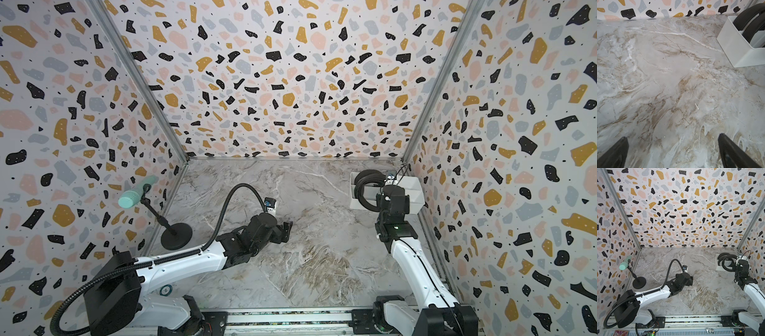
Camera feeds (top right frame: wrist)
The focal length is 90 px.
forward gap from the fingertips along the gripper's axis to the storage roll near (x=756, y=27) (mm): 240
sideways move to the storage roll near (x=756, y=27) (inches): 9.4 to the right
